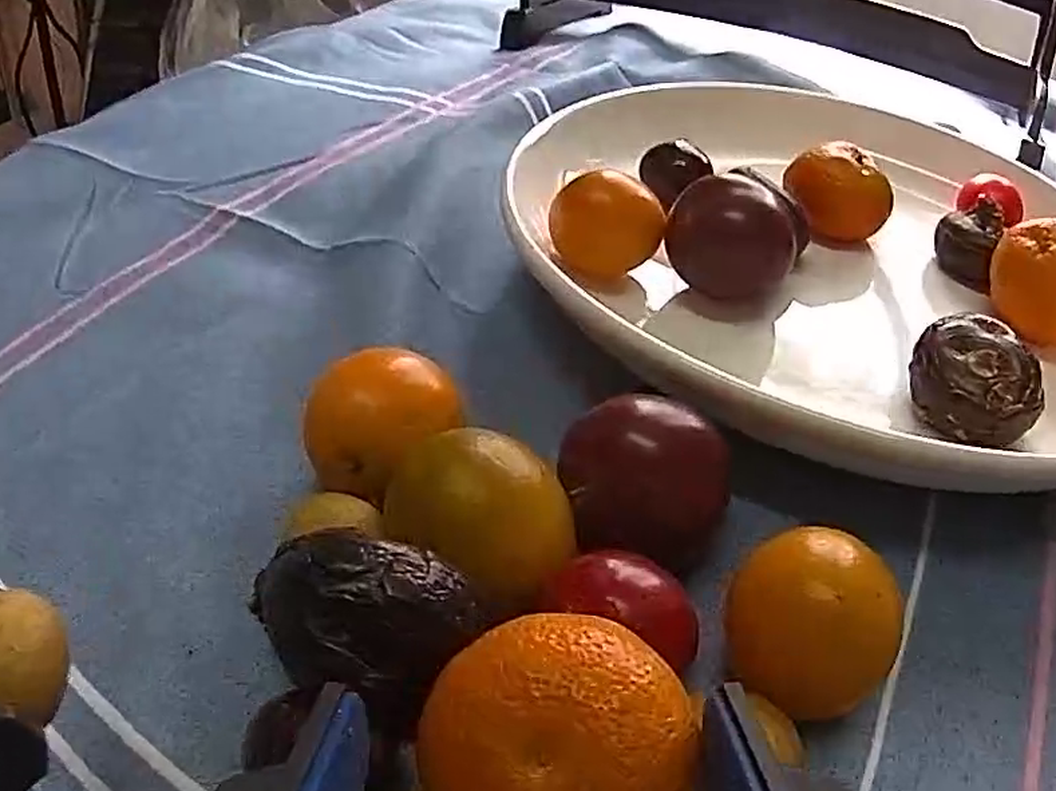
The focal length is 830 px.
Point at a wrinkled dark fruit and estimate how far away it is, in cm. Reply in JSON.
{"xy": [366, 610], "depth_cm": 13.4}
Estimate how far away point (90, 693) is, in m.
0.158
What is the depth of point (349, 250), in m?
0.277
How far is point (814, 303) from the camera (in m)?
0.264
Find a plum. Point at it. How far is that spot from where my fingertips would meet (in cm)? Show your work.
Where the fingertips would meet: at (543, 723), depth ≈ 12.9 cm
Plum: at (647, 477), depth ≈ 16.8 cm
Forward = object depth - fingertip depth = 16.8 - 12.9 = 3.9 cm
Right of the fingertips ≈ 2.1 cm
Down from the fingertips ≈ -4.0 cm
Total distance = √(forward² + right² + down²) = √(3.9² + 2.1² + (-4.0)²) = 6.0 cm
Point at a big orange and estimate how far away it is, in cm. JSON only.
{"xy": [560, 751], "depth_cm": 11.1}
